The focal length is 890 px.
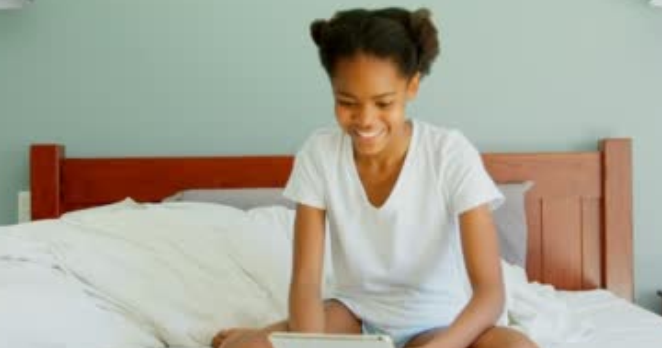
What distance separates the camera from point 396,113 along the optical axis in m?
1.52

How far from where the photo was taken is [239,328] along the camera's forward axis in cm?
179

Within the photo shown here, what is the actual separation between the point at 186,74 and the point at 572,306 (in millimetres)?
1424

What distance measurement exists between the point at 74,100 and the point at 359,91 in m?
1.72

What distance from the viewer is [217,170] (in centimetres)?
279

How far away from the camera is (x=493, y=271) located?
1.54 meters

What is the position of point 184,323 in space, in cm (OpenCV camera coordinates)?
(-31, 31, 190)

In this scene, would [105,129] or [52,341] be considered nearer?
[52,341]

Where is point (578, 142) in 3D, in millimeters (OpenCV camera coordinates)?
(801, -101, 2865)

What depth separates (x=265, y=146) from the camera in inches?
114

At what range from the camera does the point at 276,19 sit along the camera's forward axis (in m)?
2.91

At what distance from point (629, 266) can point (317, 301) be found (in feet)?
4.95

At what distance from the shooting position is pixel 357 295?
1.69 meters

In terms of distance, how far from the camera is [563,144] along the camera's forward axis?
2865 millimetres

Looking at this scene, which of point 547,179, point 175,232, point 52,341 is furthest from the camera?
point 547,179

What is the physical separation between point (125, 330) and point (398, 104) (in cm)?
76

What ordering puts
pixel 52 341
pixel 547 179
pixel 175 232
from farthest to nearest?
pixel 547 179
pixel 175 232
pixel 52 341

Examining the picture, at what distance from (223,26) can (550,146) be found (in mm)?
1134

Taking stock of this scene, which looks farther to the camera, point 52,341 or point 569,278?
point 569,278

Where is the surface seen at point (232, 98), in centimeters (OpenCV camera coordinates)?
(-32, -25, 292)

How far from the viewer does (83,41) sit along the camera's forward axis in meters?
2.95

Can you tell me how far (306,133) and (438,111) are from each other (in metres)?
0.43
